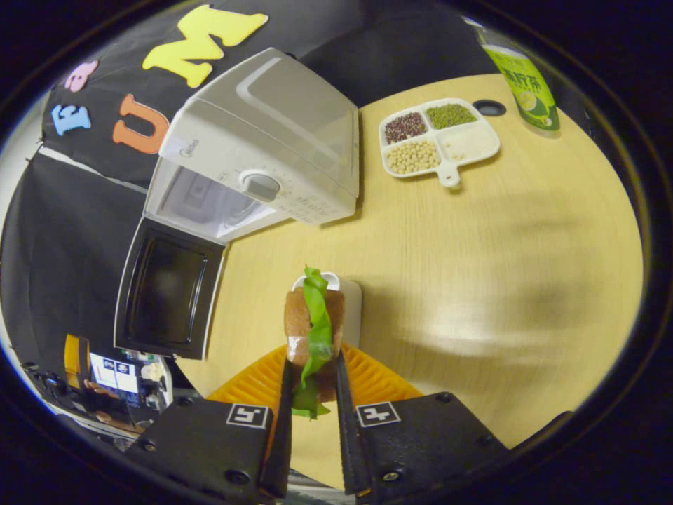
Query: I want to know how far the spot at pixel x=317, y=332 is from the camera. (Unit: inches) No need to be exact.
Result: I'd estimate 5 in.
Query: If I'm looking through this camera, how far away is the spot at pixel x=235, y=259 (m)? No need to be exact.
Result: That's 0.50 m.
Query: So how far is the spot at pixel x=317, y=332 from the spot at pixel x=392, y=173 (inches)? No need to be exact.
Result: Straight line: 9 in.
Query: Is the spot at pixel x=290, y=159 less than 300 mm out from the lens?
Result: Yes.
